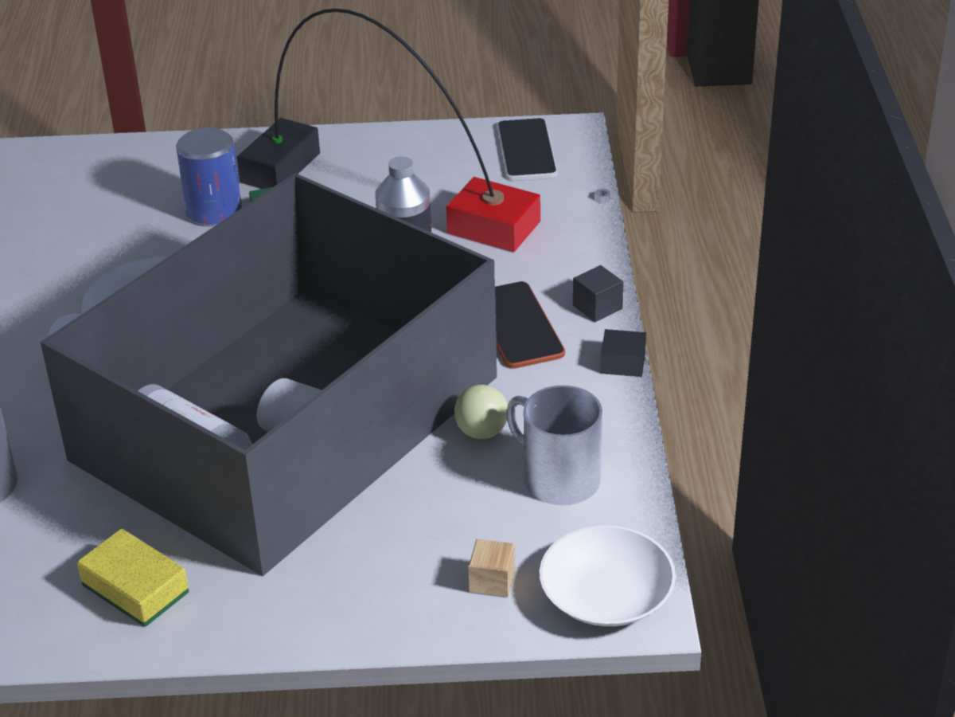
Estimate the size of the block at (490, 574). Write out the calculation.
Real size ~ 5.3 cm
Edge pixels: (488, 593), (495, 541)
Size in the image = sqrt((495 - 488)**2 + (593 - 541)**2) = 52 px
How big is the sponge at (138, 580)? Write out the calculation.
Real size ~ 10.3 cm
Edge pixels: (93, 550), (173, 604)
Size in the image = sqrt((173 - 93)**2 + (604 - 550)**2) = 97 px
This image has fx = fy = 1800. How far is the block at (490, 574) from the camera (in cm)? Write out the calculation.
Depth = focal length * real size / size in the image = 1800 * 5.3 / 52 = 183.5 cm
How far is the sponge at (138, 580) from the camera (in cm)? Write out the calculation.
Depth = focal length * real size / size in the image = 1800 * 10.3 / 97 = 191.1 cm
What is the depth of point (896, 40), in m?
4.508
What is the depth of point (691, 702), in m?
2.885
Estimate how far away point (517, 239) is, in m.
2.299
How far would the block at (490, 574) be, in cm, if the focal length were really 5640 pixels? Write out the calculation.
Depth = focal length * real size / size in the image = 5640 * 5.3 / 52 = 574.8 cm
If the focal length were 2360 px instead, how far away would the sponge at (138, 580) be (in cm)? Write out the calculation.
Depth = focal length * real size / size in the image = 2360 * 10.3 / 97 = 250.6 cm
